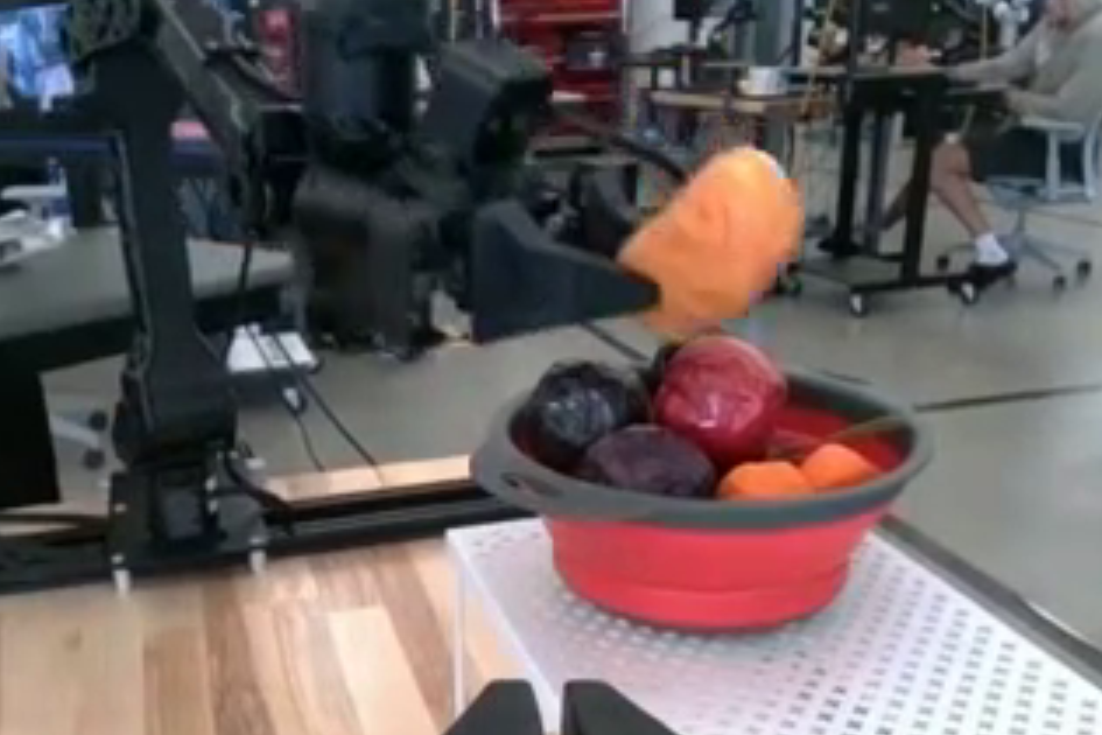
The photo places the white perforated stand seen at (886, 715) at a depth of 0.45m.
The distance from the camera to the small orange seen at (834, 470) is 0.50m.
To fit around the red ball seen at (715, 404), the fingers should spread 0.06m.
